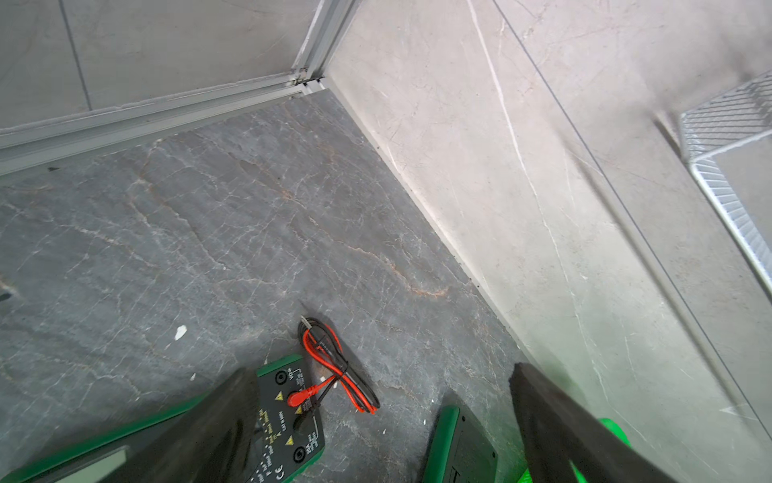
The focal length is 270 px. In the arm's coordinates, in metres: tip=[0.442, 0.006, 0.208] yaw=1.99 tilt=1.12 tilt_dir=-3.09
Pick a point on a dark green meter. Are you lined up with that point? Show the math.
Dark green meter: at (288, 409)
Where the gripper would land, going straight down: (250, 392)
Gap right in the image ≈ 0.026 m
Gap up in the image ≈ -0.012 m
Image right, in the arm's axes = (cos(yaw), sin(yaw)) = (cos(1.99), sin(1.99)) = (-0.407, 0.913)
Image up, in the arm's axes = (-sin(yaw), cos(yaw)) = (-0.913, -0.407)
Move = gap right * image right + gap up * image up = 0.026 * (-0.407, 0.913) + (-0.012) * (-0.913, -0.407) = (0.000, 0.029) m
New position = tip + move = (0.442, 0.006) + (0.000, 0.029) = (0.442, 0.035) m
Length of the move = sqrt(0.000^2 + 0.029^2) = 0.029 m
Lined up (within 0.02 m)? 0.029 >= 0.02, so no
